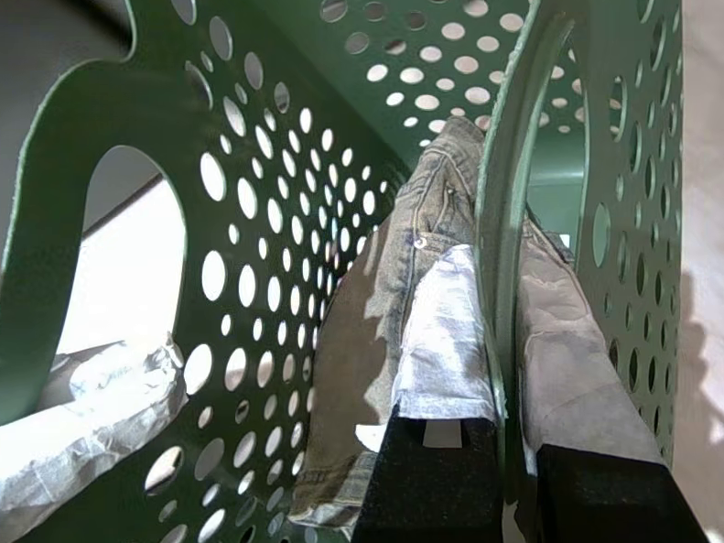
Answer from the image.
**Question:** How far off is the spot at pixel (76,385) from the spot at pixel (72,472)? Report lengths in inches.
**Answer:** 0.9

**Question:** depth of the spot at pixel (72,472)
Report lengths in inches.
**Answer:** 5.9

**Question:** Could you tell me how far apart the spot at pixel (427,106) and the spot at pixel (71,191) really are? Report lengths in inches.
**Answer:** 7.1

**Question:** Depth reading at the spot at pixel (427,106)? Report lengths in inches.
**Answer:** 11.5

**Question:** I want the one farther from the camera, the spot at pixel (264,433) or the spot at pixel (573,24).
**Answer:** spot at pixel (264,433)

**Question:** Kindly provide the distance between the spot at pixel (627,113) and the spot at pixel (573,24). Report lengths in inches.
**Answer:** 1.9

**Question:** Need depth of the spot at pixel (71,191) from the camera. Report lengths in inches.
**Answer:** 6.4

**Question:** What's the depth of the spot at pixel (76,385) in this frame? Report lengths in inches.
**Answer:** 6.5

